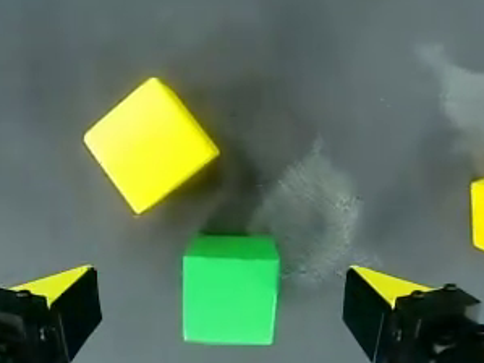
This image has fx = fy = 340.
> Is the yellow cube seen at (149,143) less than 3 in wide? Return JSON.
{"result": true}
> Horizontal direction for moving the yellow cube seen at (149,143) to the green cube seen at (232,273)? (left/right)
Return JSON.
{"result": "right"}
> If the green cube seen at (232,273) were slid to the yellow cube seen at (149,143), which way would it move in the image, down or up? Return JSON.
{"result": "up"}
